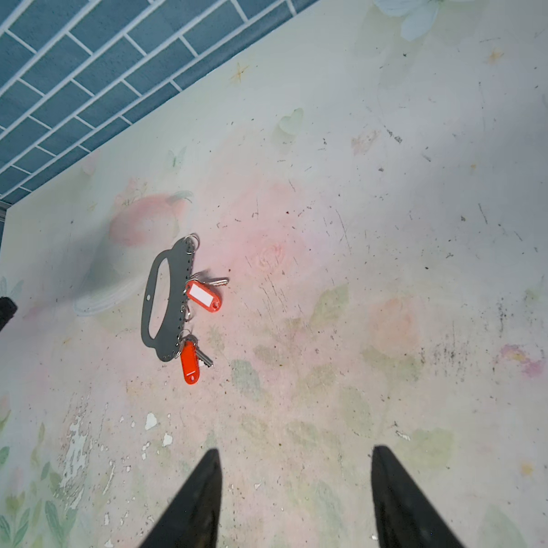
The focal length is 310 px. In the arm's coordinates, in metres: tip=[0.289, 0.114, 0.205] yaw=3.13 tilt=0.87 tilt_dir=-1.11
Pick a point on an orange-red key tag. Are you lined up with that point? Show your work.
Orange-red key tag: at (201, 293)
Going straight down, the gripper lands at: (399, 411)
Error right in the picture ≈ -0.213 m
Error up in the picture ≈ 0.118 m
Picture right, in the arm's axes = (cos(yaw), sin(yaw)) = (cos(3.13), sin(3.13)) = (-1.000, 0.012)
Picture up, in the arm's axes = (-sin(yaw), cos(yaw)) = (-0.012, -1.000)
Move = error right × picture right + error up × picture up = -0.213 × (-1.000, 0.012) + 0.118 × (-0.012, -1.000) = (0.212, -0.121) m
Goal = tip + move = (0.289, 0.114) + (0.212, -0.121) = (0.501, -0.007) m
Distance to move = √(0.212² + (-0.121)²) = 0.244 m
Lined up (within 0.02 m)? 0.244 ≥ 0.02, so no
